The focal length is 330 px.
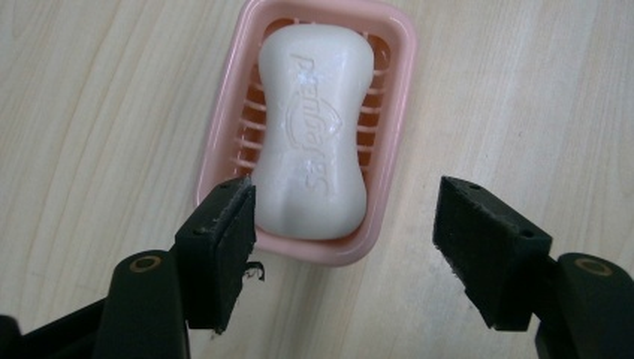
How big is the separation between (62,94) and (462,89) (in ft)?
0.738

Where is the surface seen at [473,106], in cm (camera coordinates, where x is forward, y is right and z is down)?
(17.4, 8.4, -3.9)

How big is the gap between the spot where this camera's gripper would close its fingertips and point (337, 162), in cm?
2.1

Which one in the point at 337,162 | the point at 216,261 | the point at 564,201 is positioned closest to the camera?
the point at 216,261

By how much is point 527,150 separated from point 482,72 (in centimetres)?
4.8

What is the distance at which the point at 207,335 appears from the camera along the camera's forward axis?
0.562 ft

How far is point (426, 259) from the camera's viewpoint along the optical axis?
170mm

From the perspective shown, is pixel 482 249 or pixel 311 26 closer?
pixel 482 249

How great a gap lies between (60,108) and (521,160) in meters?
0.257

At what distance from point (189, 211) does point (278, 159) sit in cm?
7.7

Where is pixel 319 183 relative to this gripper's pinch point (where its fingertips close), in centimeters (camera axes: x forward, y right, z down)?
(1.5, -0.9, -0.6)

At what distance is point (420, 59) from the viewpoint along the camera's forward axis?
0.177 metres

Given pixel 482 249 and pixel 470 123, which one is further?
pixel 470 123

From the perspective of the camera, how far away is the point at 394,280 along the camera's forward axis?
17.0 centimetres

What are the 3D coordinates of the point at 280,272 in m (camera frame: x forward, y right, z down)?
(0.172, -0.020, 0.049)

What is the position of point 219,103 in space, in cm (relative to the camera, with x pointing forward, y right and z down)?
(14.8, -4.5, -3.5)

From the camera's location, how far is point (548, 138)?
17.2cm

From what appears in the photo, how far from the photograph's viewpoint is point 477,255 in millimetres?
81

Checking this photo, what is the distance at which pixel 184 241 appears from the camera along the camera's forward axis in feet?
0.223

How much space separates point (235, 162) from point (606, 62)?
0.204 metres

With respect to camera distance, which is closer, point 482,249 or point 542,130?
point 482,249

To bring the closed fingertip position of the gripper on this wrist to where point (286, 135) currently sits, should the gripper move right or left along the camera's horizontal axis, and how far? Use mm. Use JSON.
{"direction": "left", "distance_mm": 22}

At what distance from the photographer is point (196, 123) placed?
0.180 metres

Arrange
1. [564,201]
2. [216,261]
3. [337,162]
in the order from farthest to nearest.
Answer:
[564,201] > [337,162] > [216,261]

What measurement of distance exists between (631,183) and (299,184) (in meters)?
0.176

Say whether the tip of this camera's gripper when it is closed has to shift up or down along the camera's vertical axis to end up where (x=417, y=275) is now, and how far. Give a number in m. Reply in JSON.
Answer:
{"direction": "down", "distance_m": 0.043}

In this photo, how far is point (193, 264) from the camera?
0.069 m
